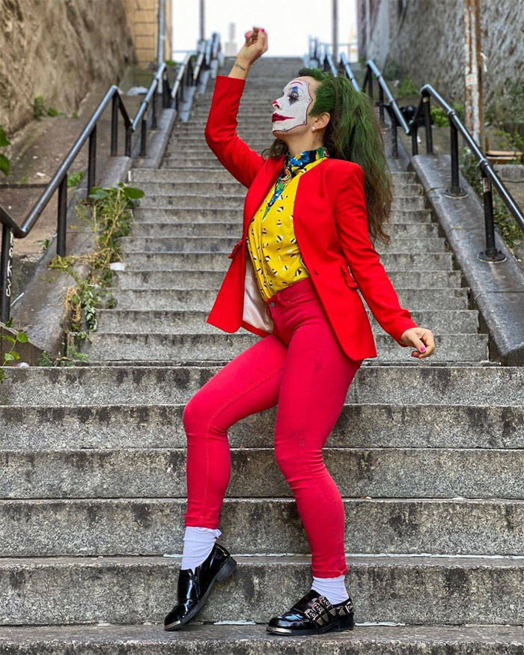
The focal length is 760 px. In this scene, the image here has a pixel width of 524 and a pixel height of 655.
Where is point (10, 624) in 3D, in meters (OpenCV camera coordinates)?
(-0.77, 0.91, 2.32)

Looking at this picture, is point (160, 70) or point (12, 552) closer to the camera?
point (12, 552)

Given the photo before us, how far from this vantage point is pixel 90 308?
433 cm

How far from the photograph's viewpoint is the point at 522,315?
13.3ft

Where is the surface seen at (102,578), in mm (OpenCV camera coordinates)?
(-501, 786, 2369)

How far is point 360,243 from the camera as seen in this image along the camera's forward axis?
90.7 inches

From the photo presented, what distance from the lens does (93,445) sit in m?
3.06

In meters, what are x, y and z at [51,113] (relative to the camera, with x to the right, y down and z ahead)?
(-2.44, -2.47, 8.73)

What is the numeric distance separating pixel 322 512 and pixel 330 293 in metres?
0.63

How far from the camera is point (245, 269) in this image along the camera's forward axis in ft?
8.09

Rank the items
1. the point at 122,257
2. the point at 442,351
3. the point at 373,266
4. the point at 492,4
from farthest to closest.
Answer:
the point at 492,4 > the point at 122,257 > the point at 442,351 > the point at 373,266

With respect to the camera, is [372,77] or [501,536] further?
[372,77]

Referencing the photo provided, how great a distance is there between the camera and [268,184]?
8.11 feet

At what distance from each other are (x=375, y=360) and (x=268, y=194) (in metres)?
1.72

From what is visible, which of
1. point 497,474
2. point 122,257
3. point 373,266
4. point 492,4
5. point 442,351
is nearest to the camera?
point 373,266

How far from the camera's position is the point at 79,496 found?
2807 millimetres

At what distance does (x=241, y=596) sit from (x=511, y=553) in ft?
3.07

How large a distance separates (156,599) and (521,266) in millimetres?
3308

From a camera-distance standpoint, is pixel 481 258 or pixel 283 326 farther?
pixel 481 258

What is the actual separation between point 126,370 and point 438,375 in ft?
4.58

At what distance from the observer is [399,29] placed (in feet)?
50.0

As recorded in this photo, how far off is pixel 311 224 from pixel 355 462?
3.18 feet

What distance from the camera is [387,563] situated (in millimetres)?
2396
